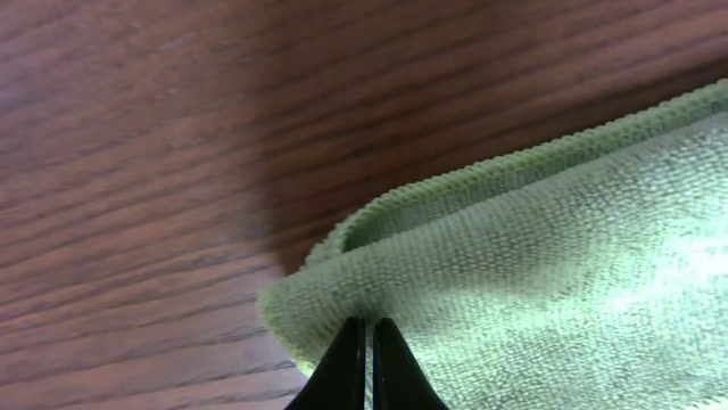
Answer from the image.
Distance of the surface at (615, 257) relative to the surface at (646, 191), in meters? 0.015
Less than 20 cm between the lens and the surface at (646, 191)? Yes
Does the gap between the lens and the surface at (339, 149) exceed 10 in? No
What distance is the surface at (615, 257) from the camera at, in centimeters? 8.1
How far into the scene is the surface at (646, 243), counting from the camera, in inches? 3.1
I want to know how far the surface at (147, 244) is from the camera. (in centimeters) 11.2
